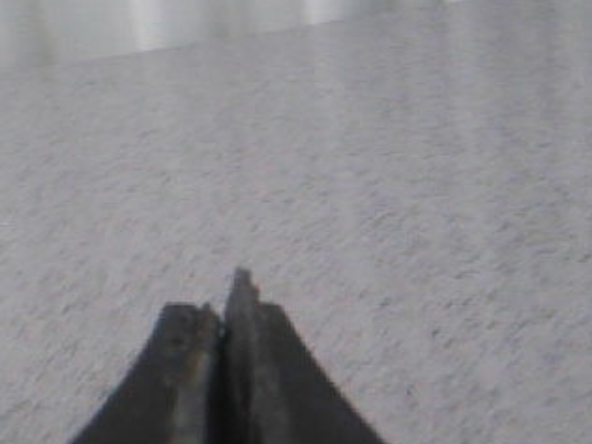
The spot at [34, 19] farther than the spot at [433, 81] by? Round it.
roughly 14 cm
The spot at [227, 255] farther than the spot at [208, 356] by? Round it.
roughly 28 cm
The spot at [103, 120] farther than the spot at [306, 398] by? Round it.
roughly 47 cm
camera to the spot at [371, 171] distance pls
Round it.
roughly 44 cm
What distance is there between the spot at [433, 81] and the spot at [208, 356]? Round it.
roughly 46 cm
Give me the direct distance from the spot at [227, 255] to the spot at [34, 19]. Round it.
roughly 40 cm
